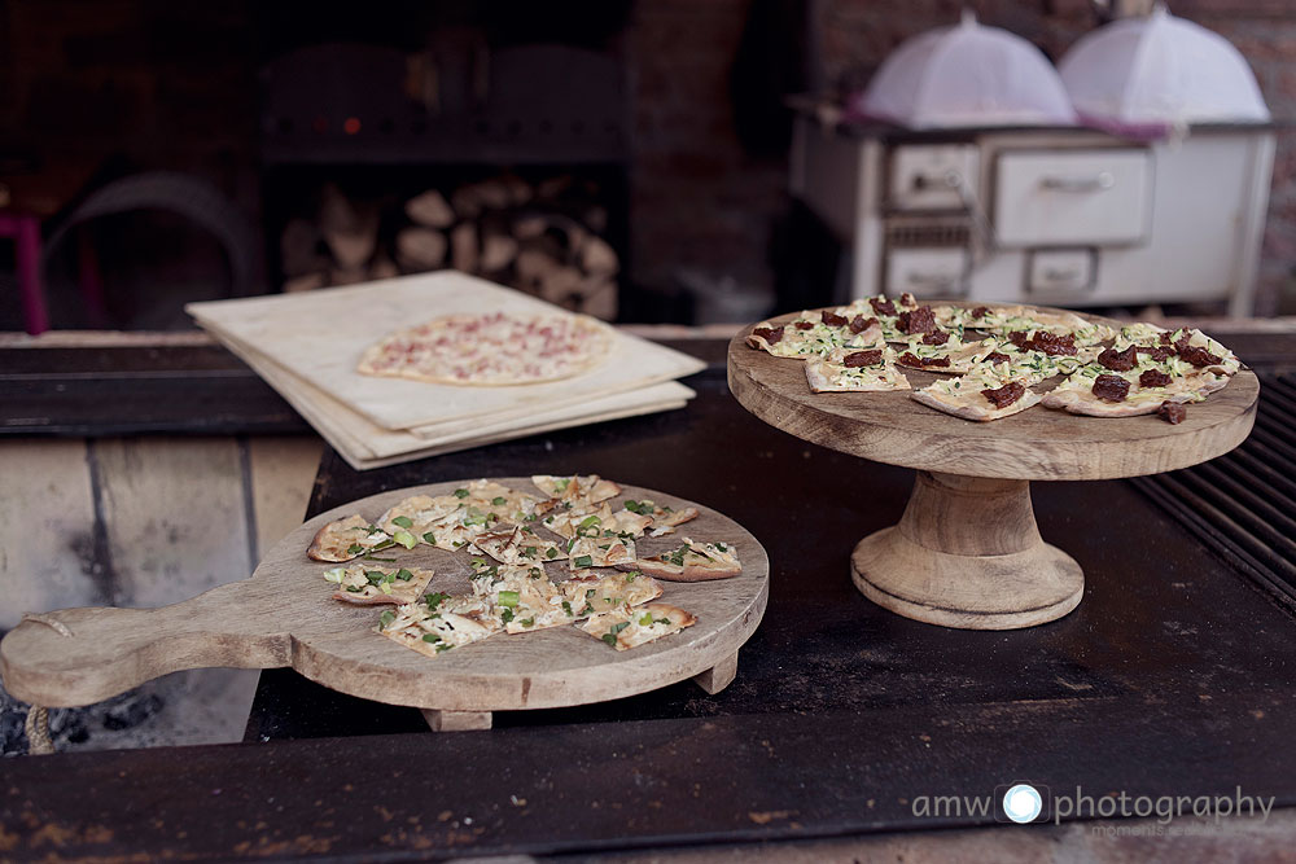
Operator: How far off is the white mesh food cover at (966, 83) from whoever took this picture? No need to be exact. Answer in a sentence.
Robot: Its depth is about 297 centimeters.
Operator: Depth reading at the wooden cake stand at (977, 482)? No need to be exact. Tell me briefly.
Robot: Estimated at 138 centimeters.
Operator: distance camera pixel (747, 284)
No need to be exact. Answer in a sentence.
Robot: I'd say 367 centimeters.
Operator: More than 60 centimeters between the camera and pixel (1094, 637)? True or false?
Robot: True.
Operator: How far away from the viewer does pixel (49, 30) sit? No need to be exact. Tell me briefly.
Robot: 326 centimeters, roughly.
